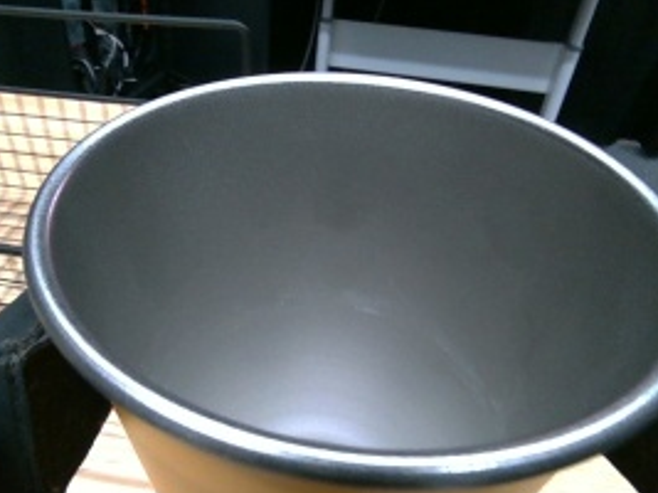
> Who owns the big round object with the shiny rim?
I can't tell from the photo who owns it.
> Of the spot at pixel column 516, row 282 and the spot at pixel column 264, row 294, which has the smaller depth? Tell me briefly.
the spot at pixel column 516, row 282
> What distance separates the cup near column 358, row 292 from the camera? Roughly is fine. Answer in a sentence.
It's 0.13m away.
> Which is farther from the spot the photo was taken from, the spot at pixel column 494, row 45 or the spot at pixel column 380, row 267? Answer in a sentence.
It's the spot at pixel column 494, row 45.
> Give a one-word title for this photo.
Container
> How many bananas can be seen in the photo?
There are no bananas in view.
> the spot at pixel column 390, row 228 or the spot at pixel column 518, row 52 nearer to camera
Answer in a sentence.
The spot at pixel column 390, row 228 is the nearer one.
